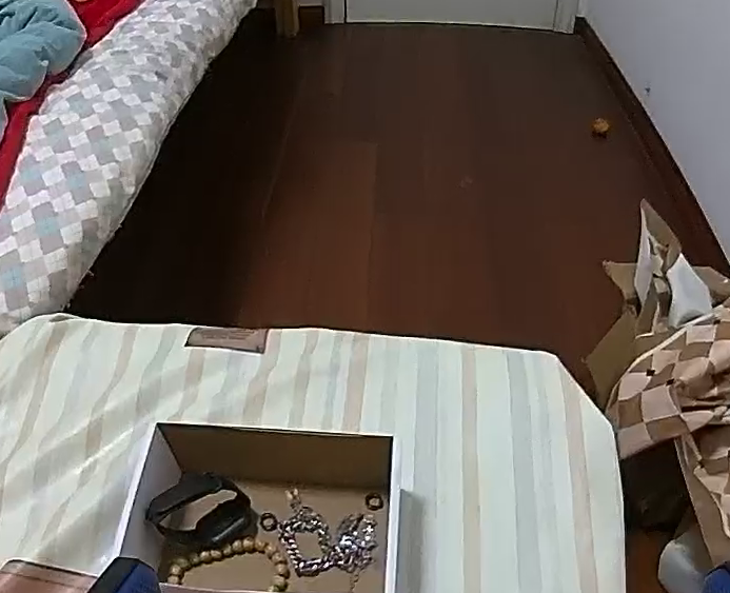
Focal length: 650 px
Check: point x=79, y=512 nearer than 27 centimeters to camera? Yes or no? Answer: no
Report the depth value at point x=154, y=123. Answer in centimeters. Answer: about 95.3 centimeters
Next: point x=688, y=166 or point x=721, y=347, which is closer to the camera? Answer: point x=721, y=347
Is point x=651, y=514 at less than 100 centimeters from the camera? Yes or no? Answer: yes
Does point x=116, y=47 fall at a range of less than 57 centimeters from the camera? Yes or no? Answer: no
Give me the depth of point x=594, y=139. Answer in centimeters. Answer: about 173.0 centimeters
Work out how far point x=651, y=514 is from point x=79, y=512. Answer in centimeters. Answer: about 76.3 centimeters
